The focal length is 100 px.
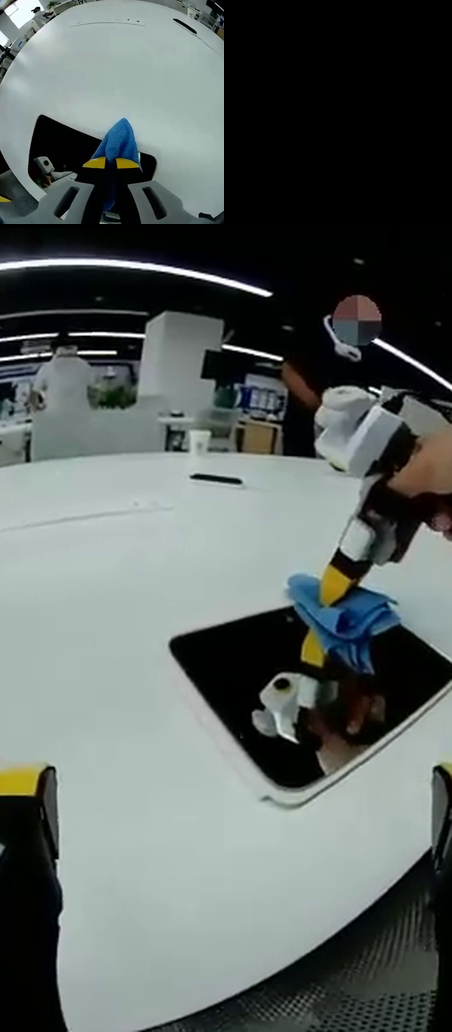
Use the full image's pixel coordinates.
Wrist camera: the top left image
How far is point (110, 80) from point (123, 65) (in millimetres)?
43

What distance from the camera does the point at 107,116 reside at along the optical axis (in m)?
0.151

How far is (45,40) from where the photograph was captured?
272mm

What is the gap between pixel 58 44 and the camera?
0.234 metres

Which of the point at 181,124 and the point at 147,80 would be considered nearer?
the point at 181,124

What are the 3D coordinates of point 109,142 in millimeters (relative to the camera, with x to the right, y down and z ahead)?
(-2, 34, 107)

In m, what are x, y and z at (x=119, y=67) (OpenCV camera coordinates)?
(0.016, -0.085, 0.174)

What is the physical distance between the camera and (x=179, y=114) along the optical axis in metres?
0.138

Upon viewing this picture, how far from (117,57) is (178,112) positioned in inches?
6.27

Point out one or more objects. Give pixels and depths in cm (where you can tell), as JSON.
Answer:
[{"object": "mirror", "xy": [66, 149]}, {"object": "cloth", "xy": [116, 142], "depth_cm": 10.7}]

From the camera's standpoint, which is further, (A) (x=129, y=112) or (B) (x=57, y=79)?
(B) (x=57, y=79)

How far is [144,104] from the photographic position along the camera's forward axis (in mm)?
150

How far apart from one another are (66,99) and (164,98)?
0.570ft

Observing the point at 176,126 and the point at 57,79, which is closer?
the point at 176,126

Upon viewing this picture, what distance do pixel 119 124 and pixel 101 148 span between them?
0.119 ft

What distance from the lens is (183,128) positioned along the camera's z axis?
0.432 feet

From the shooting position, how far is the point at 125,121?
0.127m

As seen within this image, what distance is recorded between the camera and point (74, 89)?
0.172 meters
